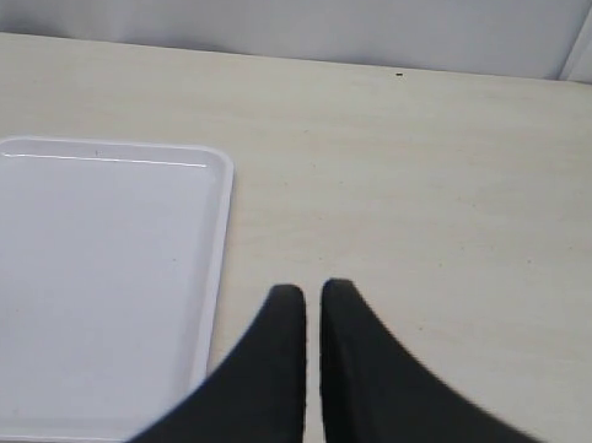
The camera is separated from the spot at pixel <216, 114> by 55.9 centimeters.
The tray at <55, 270> is at a depth of 38.5 centimeters.
In the comparison between the spot at pixel <179, 374> and the spot at pixel <510, 14>, the closer to the camera is the spot at pixel <179, 374>.
